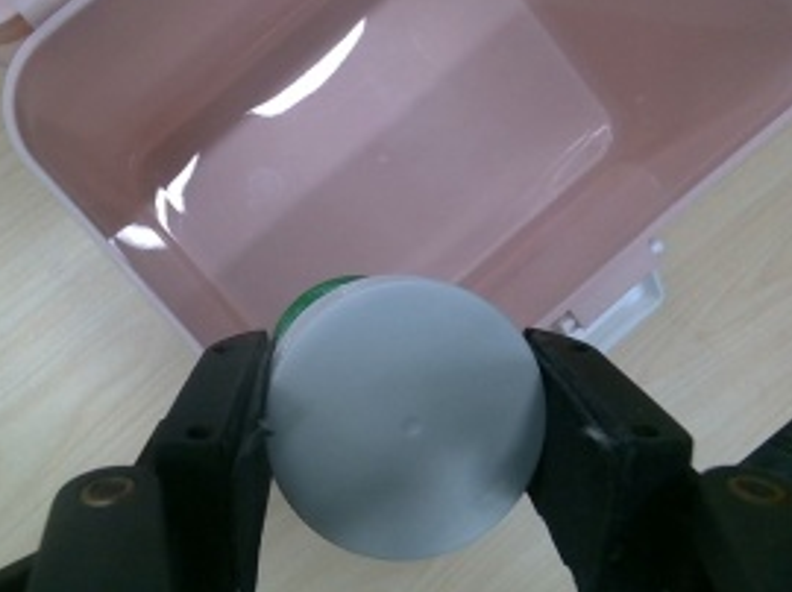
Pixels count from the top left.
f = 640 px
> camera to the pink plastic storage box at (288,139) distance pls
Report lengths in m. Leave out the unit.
0.302
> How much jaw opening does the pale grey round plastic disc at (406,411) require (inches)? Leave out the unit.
1.6
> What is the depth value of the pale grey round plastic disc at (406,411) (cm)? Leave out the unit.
9.0
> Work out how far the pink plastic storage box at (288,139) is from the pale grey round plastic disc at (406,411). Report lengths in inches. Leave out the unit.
9.4
